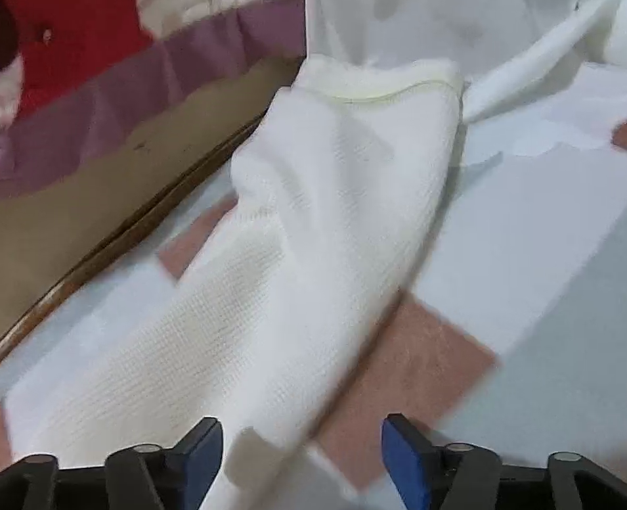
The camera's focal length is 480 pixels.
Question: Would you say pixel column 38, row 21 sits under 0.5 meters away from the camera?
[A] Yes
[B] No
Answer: A

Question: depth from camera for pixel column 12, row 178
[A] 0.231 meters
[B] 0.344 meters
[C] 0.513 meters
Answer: A

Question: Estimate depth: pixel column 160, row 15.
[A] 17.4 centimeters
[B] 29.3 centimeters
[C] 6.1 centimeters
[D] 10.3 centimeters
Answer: B

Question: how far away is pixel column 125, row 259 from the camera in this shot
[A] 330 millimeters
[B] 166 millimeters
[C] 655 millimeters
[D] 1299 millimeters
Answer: A

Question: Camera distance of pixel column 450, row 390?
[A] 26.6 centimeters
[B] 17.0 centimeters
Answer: B

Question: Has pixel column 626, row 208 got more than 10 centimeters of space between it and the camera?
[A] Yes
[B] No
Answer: A

